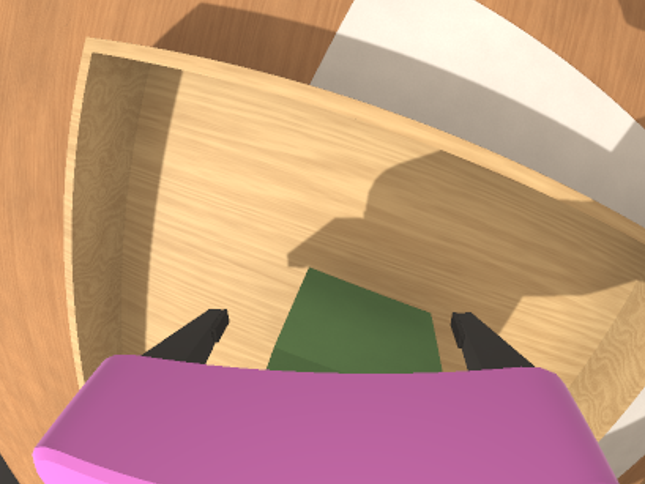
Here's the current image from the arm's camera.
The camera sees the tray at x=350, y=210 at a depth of 16.0 cm.
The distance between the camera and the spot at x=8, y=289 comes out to 22.7 cm.
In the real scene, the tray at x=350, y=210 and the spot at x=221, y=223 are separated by 6.1 cm, point to point.
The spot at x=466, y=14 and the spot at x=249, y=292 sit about 16.1 cm from each other.
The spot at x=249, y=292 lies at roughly 18.2 cm from the camera.
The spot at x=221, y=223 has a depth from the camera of 17.1 cm.
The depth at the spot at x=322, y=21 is 13.7 cm.
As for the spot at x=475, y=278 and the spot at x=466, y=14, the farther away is the spot at x=475, y=278.
